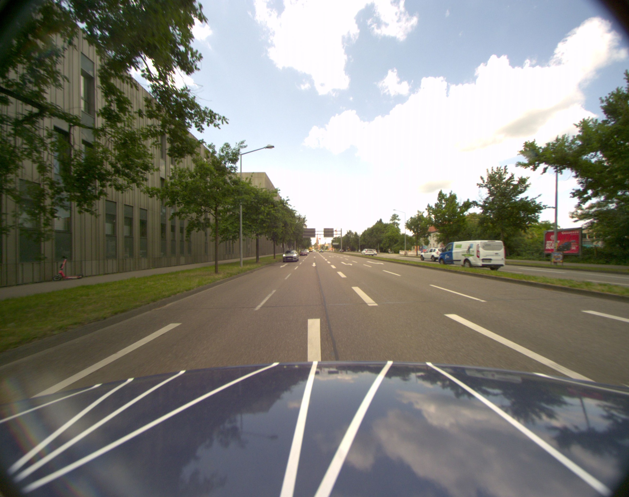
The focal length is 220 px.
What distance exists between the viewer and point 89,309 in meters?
6.17

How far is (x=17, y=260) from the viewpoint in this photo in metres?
9.49

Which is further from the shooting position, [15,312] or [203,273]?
[203,273]

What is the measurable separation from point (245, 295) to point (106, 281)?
9060mm

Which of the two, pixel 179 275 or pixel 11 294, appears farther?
pixel 179 275

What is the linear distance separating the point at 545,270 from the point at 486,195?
1122cm

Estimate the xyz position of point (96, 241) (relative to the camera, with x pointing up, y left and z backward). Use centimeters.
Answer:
(54, 1284, -1293)

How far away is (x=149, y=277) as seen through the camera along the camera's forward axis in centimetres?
1341

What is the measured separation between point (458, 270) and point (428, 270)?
2148mm

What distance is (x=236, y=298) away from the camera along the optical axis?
312 inches

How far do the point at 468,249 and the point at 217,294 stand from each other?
15.4m

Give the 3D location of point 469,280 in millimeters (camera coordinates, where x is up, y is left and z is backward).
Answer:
(-1315, -6939, -9969)

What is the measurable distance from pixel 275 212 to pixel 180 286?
1203cm

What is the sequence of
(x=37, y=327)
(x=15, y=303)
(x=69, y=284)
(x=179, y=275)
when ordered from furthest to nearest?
(x=179, y=275) → (x=69, y=284) → (x=15, y=303) → (x=37, y=327)

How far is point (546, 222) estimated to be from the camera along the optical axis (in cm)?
4830

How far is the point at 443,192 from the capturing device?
3395 centimetres

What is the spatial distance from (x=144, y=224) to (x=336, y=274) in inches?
593

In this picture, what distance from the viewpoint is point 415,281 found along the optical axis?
10.1 metres

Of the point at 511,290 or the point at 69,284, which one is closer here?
the point at 511,290

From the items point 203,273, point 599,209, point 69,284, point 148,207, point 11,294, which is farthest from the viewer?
point 599,209

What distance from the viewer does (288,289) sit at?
935cm

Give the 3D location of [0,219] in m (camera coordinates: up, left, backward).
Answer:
(0.74, 7.57, -5.31)

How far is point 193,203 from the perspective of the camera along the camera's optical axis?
14060 millimetres
